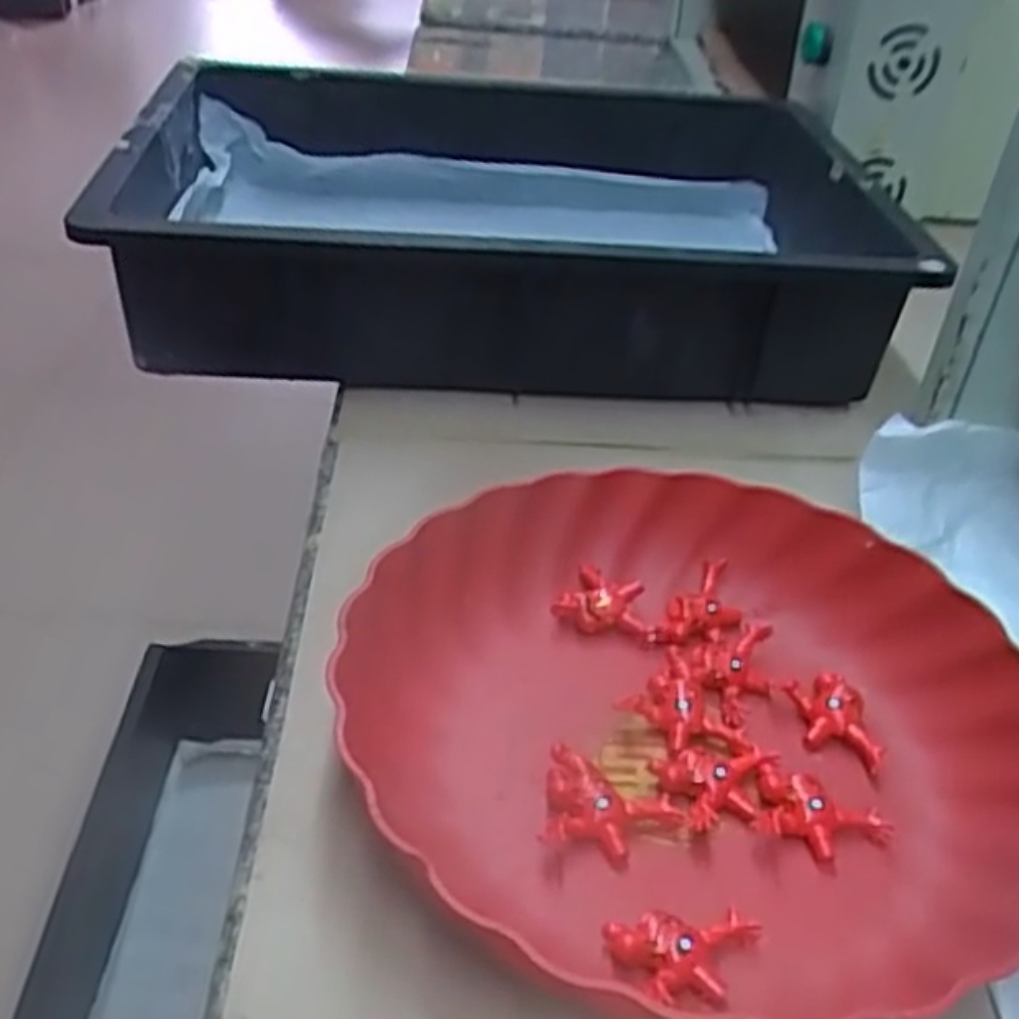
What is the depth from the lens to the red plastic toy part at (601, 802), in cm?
37.0
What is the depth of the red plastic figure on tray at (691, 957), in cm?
32.9
